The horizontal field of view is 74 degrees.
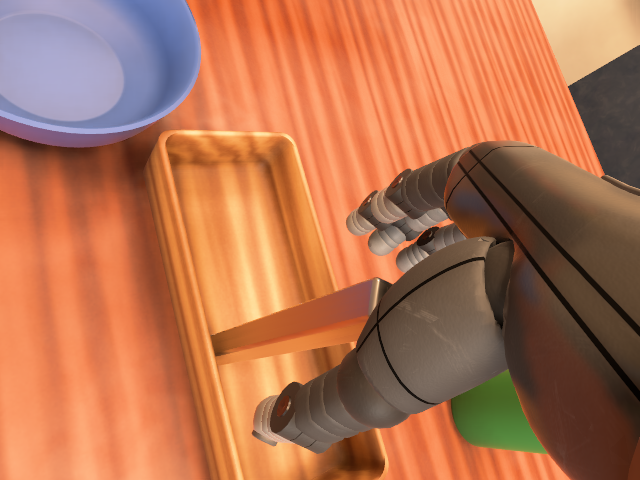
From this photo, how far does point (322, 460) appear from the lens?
268mm

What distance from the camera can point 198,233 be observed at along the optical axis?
26.8 centimetres

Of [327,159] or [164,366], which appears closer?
[164,366]

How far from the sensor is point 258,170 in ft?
1.006

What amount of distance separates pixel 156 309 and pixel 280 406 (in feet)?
0.509

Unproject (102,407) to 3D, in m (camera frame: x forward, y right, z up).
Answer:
(0.216, -0.111, -0.086)

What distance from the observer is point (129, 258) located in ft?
0.804

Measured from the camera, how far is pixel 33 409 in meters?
0.201

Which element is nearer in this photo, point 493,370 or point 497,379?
point 493,370

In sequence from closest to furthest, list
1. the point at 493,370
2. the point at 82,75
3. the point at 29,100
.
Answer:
1. the point at 493,370
2. the point at 29,100
3. the point at 82,75

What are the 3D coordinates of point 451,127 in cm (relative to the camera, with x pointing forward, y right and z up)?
(47.0, 14.6, 12.5)

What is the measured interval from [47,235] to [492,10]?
2.148 ft

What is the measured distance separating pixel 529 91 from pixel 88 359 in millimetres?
636

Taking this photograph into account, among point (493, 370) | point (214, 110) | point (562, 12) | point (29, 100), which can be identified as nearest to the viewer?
point (493, 370)

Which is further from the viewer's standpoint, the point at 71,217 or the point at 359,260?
the point at 359,260

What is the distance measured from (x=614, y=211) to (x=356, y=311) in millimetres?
75

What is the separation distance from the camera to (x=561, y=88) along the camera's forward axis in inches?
26.65

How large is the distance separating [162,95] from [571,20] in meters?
1.833

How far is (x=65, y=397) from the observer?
0.687ft

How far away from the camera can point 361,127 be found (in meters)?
0.388

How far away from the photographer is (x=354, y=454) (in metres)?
0.267

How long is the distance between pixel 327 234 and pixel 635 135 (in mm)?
1234

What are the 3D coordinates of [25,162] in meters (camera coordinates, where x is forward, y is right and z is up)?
(0.231, -0.160, 0.042)
